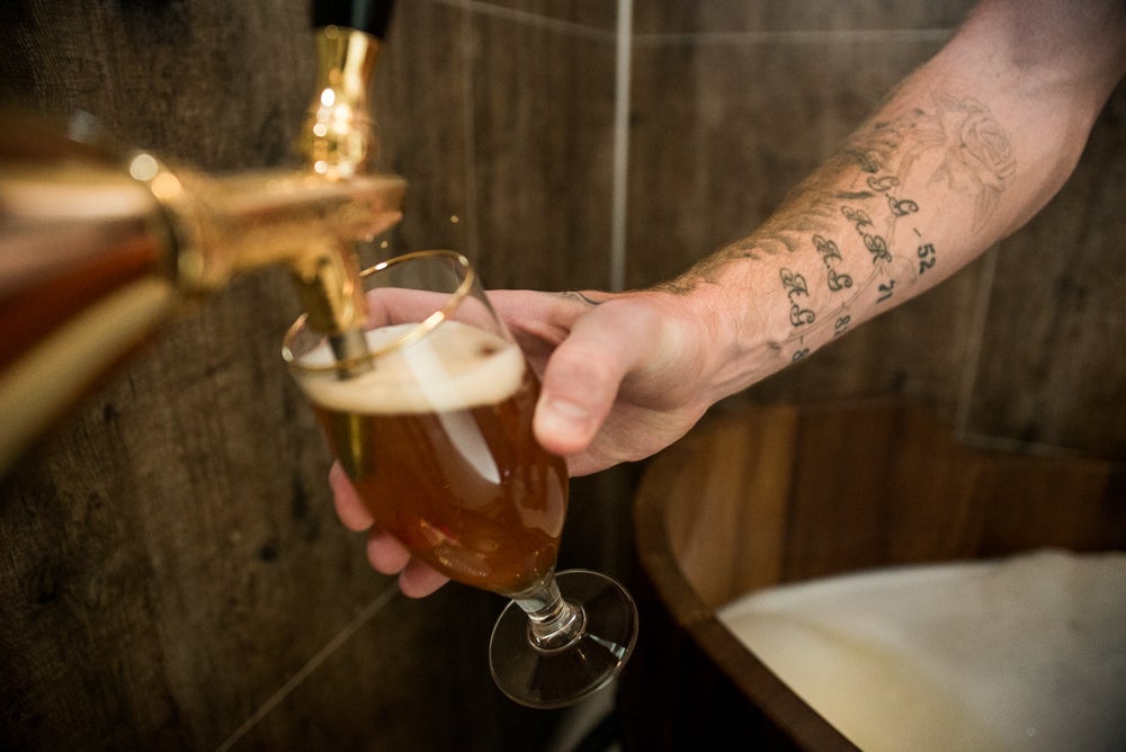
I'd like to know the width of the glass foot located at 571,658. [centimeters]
6.9
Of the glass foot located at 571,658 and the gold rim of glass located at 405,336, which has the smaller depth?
gold rim of glass
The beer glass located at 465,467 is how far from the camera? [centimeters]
30.8
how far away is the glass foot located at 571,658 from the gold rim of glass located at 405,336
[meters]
0.183
